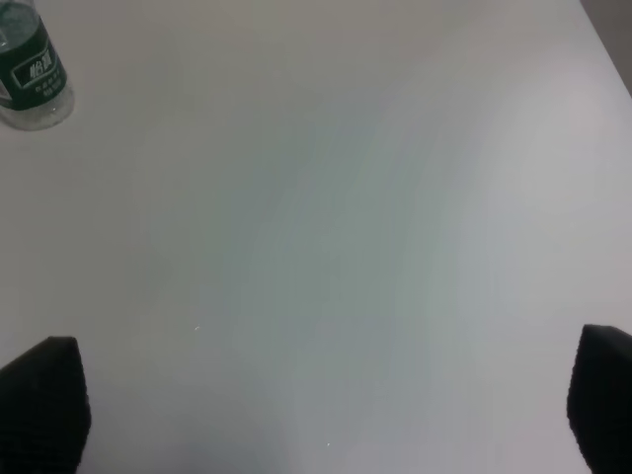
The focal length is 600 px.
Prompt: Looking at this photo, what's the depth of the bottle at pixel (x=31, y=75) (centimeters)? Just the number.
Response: 41.0

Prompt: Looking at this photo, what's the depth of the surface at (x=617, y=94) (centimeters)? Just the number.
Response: 48.6

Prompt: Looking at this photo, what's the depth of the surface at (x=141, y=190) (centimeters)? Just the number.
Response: 42.1

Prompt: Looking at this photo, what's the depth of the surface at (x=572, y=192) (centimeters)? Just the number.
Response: 42.3

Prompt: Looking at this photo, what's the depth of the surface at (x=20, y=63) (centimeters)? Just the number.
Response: 39.8

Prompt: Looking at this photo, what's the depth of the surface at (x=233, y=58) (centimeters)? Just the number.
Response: 50.6

